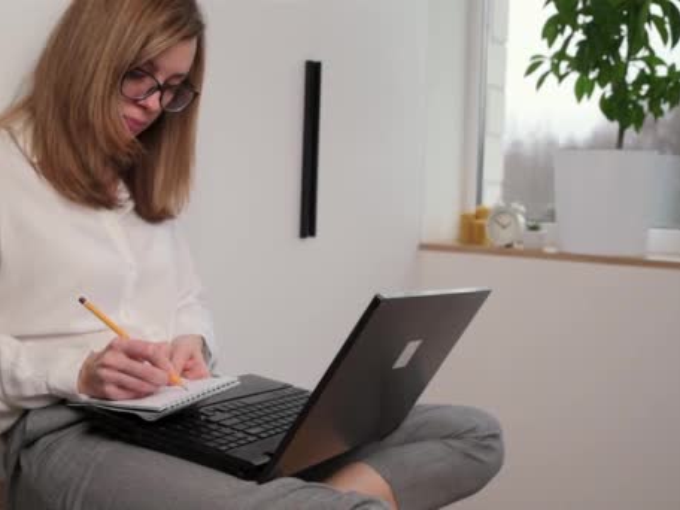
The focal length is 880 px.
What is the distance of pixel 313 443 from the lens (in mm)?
1072

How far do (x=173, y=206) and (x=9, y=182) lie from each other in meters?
0.30

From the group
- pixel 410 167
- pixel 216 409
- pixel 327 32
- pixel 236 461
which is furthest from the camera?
pixel 410 167

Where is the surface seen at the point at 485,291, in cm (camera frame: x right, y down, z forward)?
(20, 5, 122)

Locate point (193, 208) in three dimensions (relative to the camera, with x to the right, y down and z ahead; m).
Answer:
(-0.28, -0.09, 1.65)

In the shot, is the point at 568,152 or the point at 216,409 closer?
the point at 216,409

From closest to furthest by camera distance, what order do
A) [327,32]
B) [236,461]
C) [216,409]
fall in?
[236,461], [216,409], [327,32]

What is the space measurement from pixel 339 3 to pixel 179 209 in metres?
0.78

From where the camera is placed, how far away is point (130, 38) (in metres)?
1.24

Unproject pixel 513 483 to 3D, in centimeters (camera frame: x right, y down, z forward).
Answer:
(44, 58, 222)

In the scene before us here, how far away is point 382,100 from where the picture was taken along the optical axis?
2173 mm

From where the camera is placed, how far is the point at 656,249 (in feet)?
7.49

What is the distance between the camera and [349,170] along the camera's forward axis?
2.07 m

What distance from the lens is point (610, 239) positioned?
2.07m

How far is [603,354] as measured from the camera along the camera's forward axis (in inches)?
81.3

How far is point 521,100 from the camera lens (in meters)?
2.52

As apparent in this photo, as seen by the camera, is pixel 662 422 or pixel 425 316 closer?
pixel 425 316

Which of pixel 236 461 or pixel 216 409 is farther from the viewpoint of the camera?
pixel 216 409

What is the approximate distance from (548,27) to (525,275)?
606 millimetres

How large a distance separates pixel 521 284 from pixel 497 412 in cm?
33

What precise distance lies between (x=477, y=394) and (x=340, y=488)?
3.79 feet

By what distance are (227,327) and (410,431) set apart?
0.56 metres

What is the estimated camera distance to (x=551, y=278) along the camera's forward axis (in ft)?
7.00
